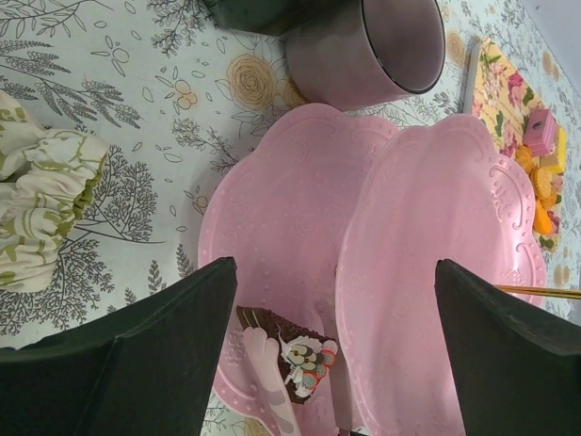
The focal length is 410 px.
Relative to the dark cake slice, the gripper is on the right.
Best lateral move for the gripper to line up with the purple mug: right.
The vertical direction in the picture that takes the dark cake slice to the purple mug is up.
